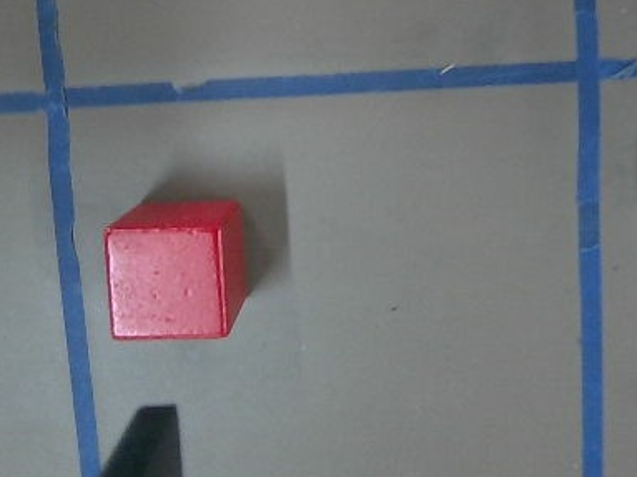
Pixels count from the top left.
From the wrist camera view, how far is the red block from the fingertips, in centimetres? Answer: ~17.8 cm
